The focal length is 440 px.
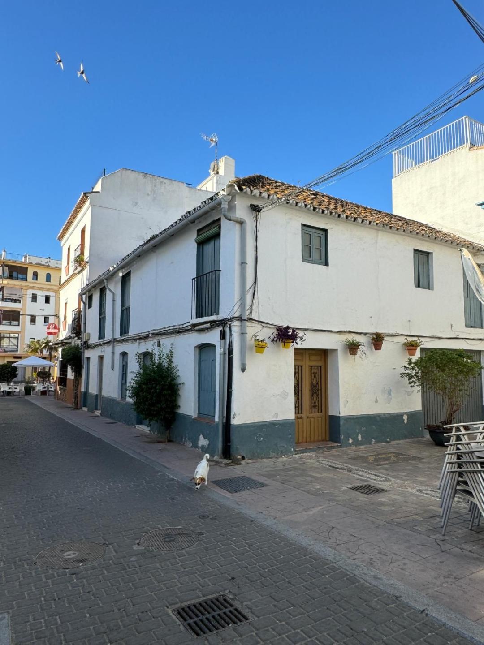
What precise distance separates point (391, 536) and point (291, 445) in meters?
4.42

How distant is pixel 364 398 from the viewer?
10.6m

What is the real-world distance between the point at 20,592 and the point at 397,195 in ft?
59.0

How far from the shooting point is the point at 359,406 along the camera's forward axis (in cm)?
1047

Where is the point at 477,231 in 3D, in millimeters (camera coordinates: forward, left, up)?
(14773, -7978, 3084)

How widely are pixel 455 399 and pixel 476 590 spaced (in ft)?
25.2

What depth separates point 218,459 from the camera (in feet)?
27.9

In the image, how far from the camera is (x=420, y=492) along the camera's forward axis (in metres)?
6.53

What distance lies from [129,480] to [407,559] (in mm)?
4655

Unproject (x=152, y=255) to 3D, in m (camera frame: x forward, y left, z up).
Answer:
(13.13, 2.70, 2.01)

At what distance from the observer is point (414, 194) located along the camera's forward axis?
17078 millimetres

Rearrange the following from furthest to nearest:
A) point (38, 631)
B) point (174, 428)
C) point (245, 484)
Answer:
point (174, 428), point (245, 484), point (38, 631)

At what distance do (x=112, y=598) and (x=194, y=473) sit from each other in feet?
13.3

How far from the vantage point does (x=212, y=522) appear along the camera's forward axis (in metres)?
5.34

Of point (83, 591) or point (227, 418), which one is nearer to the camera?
point (83, 591)

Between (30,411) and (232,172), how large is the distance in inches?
575

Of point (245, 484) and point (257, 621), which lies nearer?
point (257, 621)

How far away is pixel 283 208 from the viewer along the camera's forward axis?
953 cm

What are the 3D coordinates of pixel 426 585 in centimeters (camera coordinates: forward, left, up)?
(374, -158, -225)

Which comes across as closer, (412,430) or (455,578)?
(455,578)

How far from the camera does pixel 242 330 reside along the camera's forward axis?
8664 millimetres

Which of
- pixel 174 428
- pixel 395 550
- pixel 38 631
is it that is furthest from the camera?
pixel 174 428

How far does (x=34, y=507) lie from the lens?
19.3ft
